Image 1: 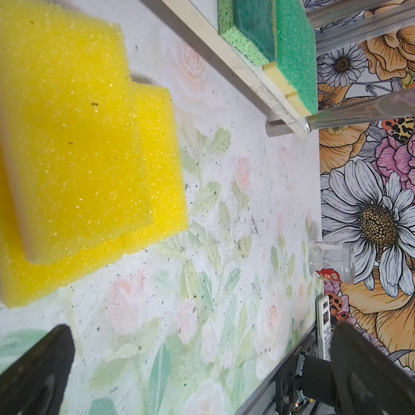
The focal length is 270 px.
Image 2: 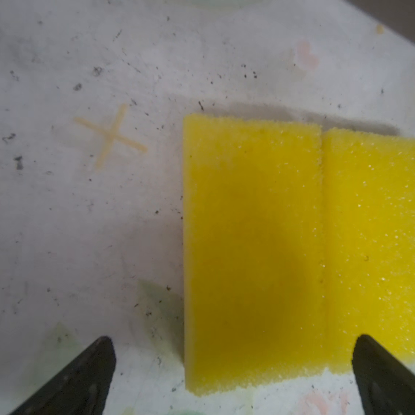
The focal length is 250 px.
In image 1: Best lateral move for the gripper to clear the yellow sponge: right.
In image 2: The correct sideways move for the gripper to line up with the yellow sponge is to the right.
